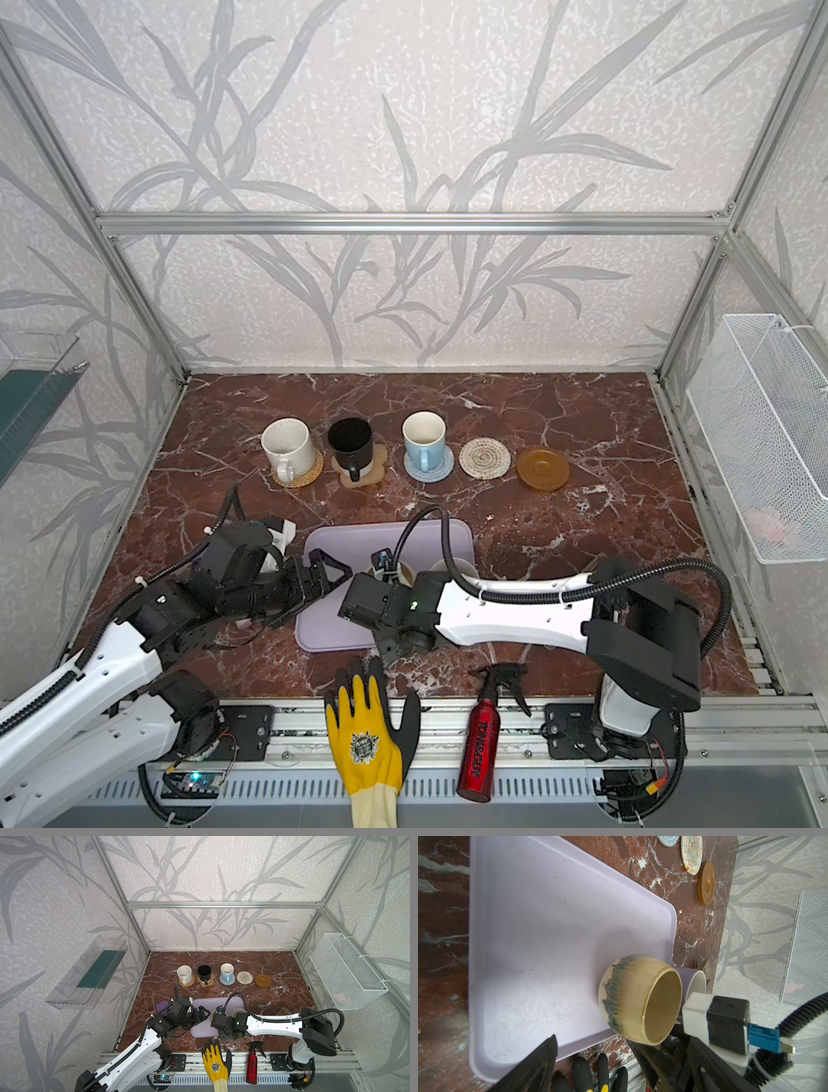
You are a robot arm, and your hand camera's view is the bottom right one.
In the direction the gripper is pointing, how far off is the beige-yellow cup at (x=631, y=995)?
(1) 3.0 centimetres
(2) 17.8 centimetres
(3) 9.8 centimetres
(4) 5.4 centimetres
(4)

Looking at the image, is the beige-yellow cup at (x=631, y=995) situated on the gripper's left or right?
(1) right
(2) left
(1)

